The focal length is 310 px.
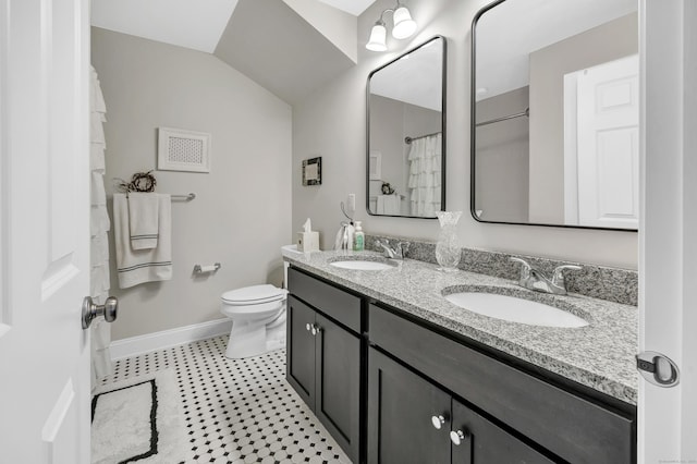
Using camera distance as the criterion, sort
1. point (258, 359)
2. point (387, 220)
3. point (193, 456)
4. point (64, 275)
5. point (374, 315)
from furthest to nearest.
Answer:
1. point (258, 359)
2. point (387, 220)
3. point (193, 456)
4. point (374, 315)
5. point (64, 275)

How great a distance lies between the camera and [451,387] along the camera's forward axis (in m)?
0.82

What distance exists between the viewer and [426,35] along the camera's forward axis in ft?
5.49

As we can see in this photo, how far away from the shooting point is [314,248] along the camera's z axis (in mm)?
2500

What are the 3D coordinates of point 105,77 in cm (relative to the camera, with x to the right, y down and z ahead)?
(-174, -110, 223)

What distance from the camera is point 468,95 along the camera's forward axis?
57.2 inches

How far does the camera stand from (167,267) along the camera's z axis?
2.43m

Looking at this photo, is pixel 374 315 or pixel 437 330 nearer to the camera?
pixel 437 330

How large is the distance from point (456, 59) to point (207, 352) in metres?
2.61

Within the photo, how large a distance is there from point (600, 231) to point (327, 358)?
3.78ft

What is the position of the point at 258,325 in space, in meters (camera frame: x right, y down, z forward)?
(-0.70, 0.73, 2.44)

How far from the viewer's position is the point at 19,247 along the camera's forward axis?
375 mm

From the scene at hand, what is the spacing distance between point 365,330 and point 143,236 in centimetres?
199

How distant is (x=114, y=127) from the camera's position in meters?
2.28

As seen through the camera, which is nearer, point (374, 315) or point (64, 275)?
point (64, 275)

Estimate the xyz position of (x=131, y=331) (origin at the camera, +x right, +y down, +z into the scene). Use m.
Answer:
(-1.68, 0.77, 2.40)

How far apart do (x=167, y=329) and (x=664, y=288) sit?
116 inches

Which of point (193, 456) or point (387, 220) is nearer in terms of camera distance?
point (193, 456)

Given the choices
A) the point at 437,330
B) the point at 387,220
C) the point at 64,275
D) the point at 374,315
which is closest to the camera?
the point at 64,275

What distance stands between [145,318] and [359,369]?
2.09m

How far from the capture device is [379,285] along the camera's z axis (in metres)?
1.11

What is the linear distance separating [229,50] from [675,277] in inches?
117

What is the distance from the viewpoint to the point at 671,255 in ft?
1.10
